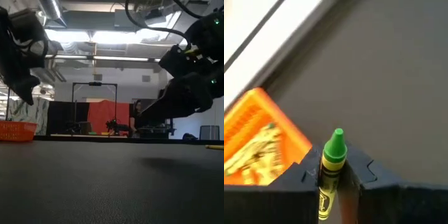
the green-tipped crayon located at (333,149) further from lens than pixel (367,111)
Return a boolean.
false
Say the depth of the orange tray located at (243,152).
226 millimeters
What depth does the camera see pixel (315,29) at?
260 millimeters
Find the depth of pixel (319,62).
253 millimeters
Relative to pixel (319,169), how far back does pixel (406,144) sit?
118 millimeters
